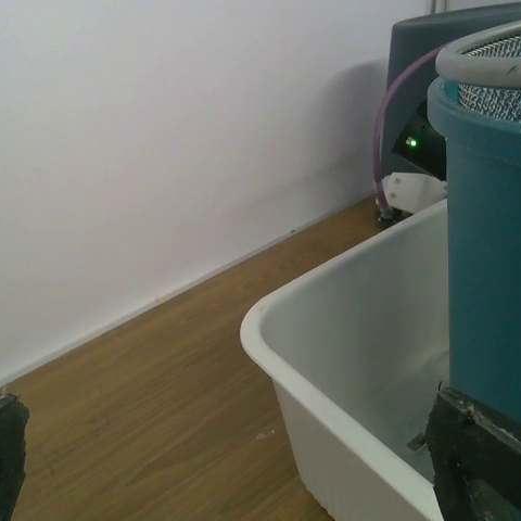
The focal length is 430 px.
The teal bin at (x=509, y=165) sits on which side of the fingers, left or right? Answer in JSON.
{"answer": "right"}
The white tub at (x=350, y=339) sits on which side of the fingers, left or right? Answer in JSON.
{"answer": "right"}
Ignoring left-right and up-down, how far ahead of the fingers along the approach axis is the white tub in inches? Round it. Answer in JSON.
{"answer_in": 8}
Determine the axial distance between the fingertips and the teal bin. (in inches) Round it. Answer in JSON.
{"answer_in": 2}
